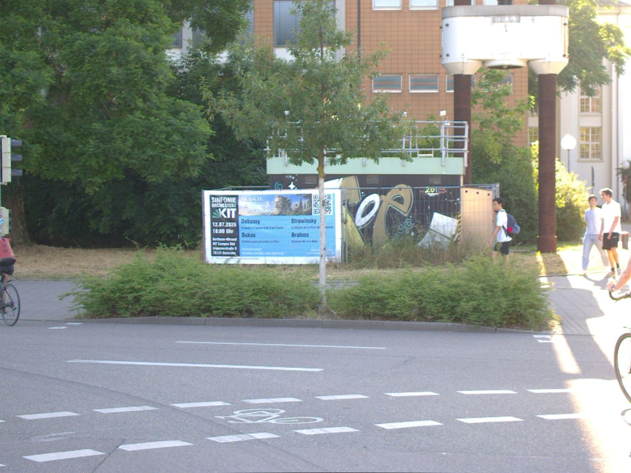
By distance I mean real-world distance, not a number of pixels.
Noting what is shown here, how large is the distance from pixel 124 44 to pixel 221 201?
4719 mm

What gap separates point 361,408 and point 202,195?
28.5 meters

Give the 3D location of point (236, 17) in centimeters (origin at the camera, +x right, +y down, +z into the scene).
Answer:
(-231, -634, 3944)

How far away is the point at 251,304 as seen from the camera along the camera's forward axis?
72.8 ft

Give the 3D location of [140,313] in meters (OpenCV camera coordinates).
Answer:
(-2.95, 1.30, 22.87)

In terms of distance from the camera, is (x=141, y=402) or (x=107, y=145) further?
(x=107, y=145)

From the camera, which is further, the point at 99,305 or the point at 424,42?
the point at 424,42

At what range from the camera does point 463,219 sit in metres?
32.2

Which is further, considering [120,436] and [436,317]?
[436,317]

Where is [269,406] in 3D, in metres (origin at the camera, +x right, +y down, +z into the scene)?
(-0.41, 1.49, 11.96)

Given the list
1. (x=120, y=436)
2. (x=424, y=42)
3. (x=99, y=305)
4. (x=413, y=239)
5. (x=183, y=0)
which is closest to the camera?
(x=120, y=436)

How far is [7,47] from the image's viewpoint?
33563 millimetres

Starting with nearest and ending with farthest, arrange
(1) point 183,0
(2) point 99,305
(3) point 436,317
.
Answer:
(3) point 436,317 < (2) point 99,305 < (1) point 183,0

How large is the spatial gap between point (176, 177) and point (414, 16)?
22579mm

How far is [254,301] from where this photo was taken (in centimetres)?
2209

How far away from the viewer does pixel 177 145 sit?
34.3 m

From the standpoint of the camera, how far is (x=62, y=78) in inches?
1281

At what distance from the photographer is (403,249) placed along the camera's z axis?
31540 millimetres

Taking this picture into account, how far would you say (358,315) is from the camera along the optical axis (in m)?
21.7

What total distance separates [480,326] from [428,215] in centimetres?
1183

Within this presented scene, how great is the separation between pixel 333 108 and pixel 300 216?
10.6 metres

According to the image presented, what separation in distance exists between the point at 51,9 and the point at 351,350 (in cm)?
1904

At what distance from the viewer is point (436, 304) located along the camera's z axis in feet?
69.7
